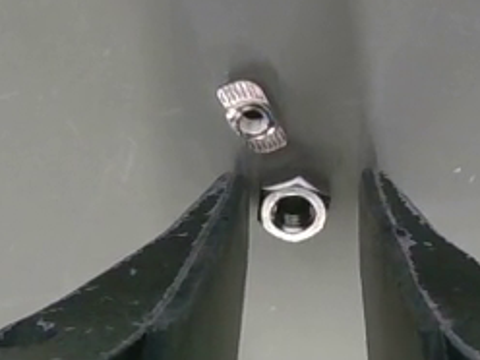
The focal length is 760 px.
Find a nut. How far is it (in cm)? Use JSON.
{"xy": [293, 204], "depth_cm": 15.1}
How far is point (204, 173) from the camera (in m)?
0.149
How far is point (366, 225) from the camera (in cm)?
13.2
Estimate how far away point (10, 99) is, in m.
0.142
